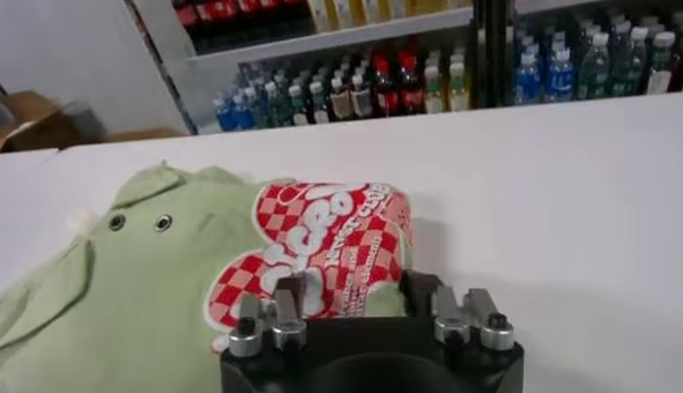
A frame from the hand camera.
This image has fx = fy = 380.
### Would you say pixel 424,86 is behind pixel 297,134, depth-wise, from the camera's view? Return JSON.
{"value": true}

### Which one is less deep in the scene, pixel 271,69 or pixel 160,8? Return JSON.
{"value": "pixel 160,8"}

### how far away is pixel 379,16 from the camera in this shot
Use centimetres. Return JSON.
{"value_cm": 102.3}

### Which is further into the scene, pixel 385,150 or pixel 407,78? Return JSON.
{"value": "pixel 407,78"}

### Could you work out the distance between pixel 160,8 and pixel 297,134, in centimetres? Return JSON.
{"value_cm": 101.0}

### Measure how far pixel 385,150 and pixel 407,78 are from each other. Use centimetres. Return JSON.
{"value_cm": 80.1}

